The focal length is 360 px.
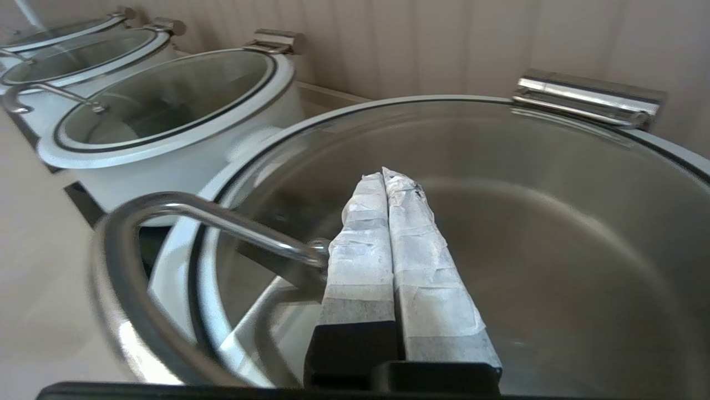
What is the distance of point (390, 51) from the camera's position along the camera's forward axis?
1.654ft

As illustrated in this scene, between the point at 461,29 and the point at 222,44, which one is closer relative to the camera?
the point at 461,29

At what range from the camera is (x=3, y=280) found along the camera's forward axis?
0.418 metres

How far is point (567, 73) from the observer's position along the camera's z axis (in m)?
0.369

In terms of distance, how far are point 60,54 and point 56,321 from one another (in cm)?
68.6

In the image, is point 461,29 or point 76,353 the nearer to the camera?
point 76,353

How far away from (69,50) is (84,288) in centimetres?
65.7

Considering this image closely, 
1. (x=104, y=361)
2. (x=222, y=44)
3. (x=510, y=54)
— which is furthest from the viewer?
(x=222, y=44)

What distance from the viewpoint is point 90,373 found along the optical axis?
11.88 inches

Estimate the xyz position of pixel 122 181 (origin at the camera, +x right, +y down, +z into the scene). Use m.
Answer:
(-0.260, -0.022, 0.394)

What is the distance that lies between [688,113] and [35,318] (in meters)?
0.662

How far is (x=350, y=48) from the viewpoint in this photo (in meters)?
0.551

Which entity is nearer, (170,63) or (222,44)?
(170,63)

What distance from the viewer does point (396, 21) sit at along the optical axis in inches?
18.66

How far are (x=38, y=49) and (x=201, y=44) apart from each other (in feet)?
1.092

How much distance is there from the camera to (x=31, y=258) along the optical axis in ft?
1.450

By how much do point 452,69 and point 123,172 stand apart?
40.5 centimetres

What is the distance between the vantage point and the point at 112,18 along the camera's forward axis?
942 mm

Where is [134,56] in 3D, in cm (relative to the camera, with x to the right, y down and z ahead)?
(-41.6, -27.1, 66.2)

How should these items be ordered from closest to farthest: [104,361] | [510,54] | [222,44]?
1. [104,361]
2. [510,54]
3. [222,44]

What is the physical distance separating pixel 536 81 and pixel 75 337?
1.644 ft

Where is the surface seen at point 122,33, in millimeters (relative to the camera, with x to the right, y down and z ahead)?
(-521, -373, 786)

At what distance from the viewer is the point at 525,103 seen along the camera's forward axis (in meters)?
0.334
